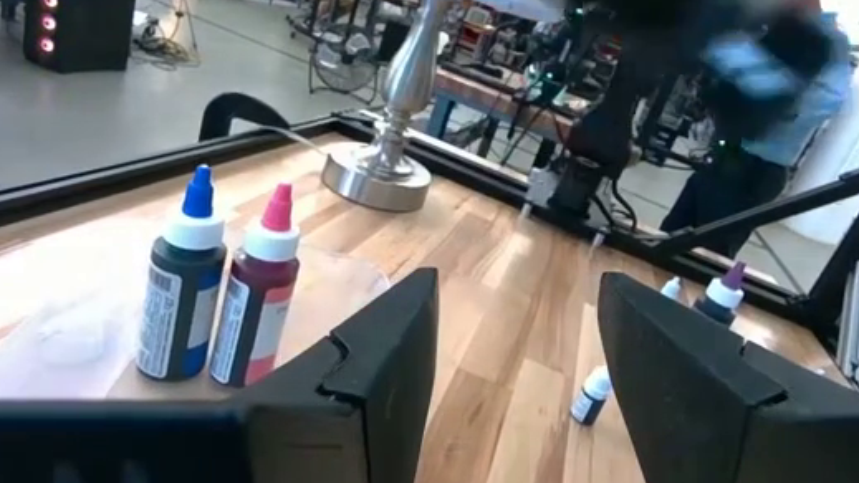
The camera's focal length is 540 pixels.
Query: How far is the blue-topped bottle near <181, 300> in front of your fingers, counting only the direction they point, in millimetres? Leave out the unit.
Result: 135
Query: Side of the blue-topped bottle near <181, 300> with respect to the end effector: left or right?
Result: left
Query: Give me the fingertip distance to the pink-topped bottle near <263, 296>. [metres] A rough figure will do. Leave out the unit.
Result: 0.21
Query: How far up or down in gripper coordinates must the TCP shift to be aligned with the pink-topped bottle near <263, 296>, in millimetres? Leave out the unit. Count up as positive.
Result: -84
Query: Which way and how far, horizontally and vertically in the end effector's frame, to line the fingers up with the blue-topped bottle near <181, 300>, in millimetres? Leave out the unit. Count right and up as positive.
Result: [-159, -79]
